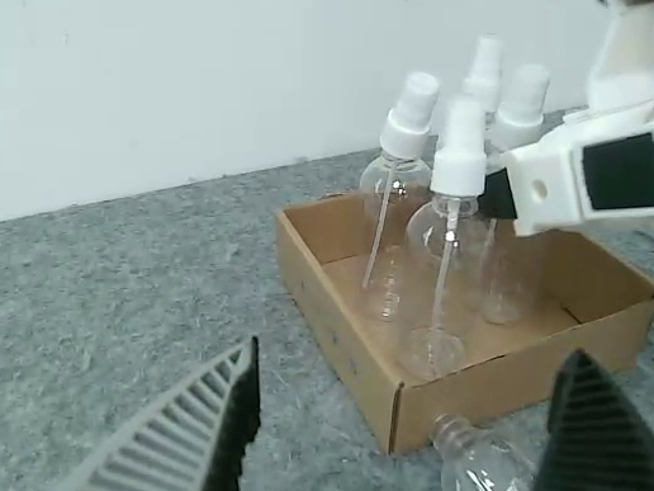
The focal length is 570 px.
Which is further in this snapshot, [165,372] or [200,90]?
[200,90]

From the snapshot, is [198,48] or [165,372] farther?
[198,48]

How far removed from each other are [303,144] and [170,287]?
8.86 inches

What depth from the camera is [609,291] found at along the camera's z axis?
0.362 m

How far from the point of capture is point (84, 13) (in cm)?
44.1

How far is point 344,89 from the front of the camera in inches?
22.05

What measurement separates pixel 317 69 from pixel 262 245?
187mm

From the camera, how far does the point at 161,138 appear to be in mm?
523

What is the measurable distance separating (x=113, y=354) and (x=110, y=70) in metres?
0.238

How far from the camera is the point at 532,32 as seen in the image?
0.599m

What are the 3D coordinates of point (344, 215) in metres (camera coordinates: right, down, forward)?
(0.013, -0.022, 0.422)

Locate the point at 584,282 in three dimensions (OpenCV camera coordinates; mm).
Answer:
(169, 24, 379)

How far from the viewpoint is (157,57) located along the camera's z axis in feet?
1.571

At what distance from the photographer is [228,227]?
1.570 feet

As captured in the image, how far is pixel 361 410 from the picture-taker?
0.325 metres

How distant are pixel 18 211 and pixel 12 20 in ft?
0.551

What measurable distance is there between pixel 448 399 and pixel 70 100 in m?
0.383

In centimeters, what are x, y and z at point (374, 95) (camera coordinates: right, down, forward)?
(4.8, -15.0, 57.7)

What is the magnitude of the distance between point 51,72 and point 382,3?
288 mm

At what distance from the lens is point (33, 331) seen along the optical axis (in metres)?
0.392
